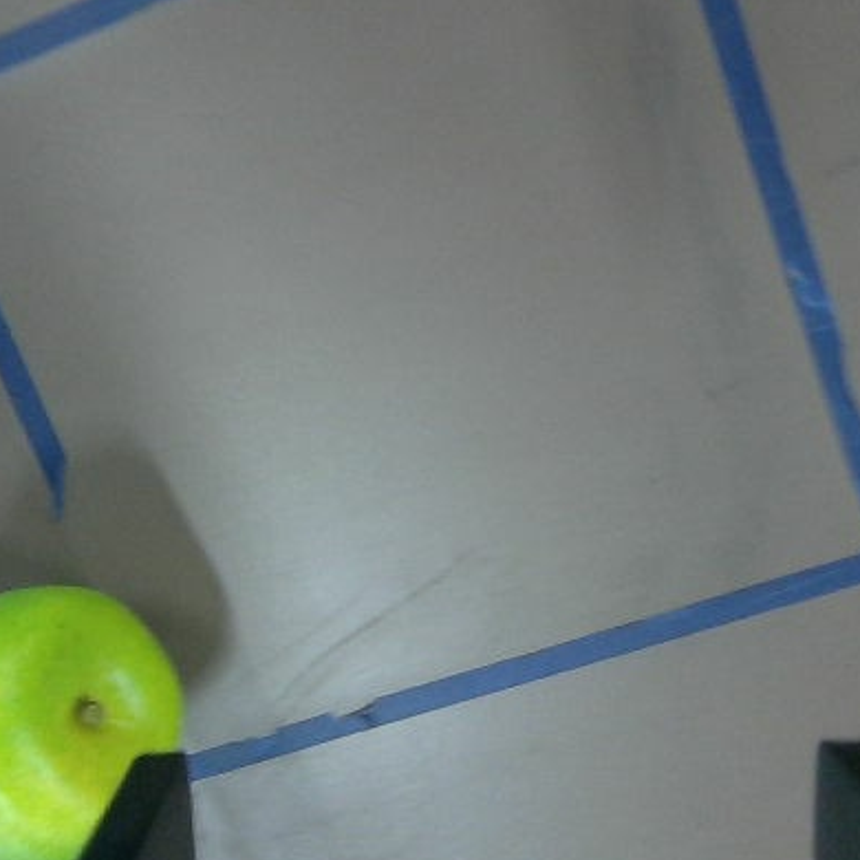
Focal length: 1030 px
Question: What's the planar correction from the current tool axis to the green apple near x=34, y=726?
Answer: Move 12.0 cm to the left and 4.7 cm down.

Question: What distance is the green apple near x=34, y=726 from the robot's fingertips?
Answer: I'd put it at 17.6 cm.

